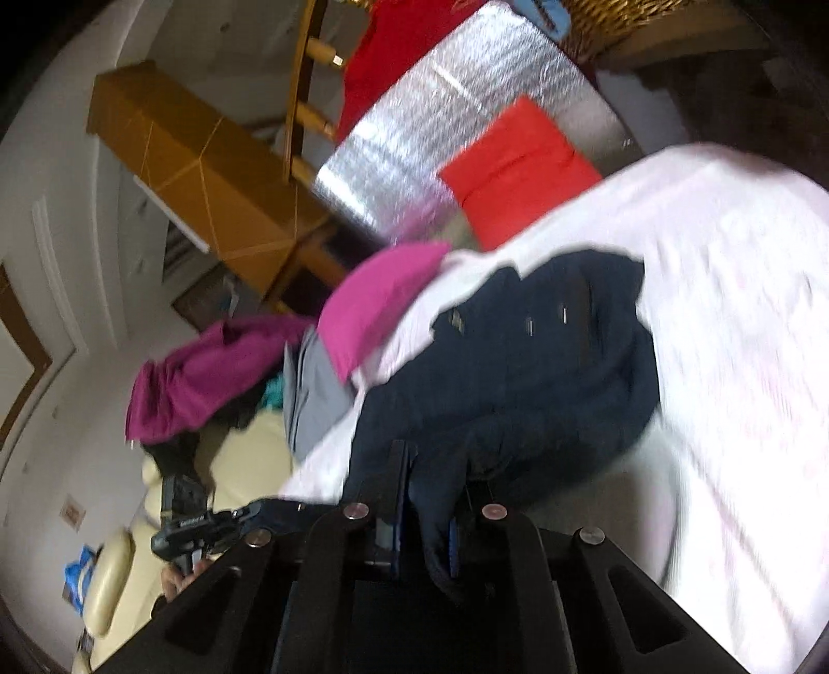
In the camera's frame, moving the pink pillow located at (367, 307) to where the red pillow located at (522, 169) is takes 40.6 cm to the right, 39.3 cm up and 3.2 cm back.
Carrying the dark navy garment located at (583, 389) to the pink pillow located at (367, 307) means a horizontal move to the left in the frame.
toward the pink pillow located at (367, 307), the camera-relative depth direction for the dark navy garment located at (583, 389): farther
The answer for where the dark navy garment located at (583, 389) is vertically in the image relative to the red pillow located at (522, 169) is down.
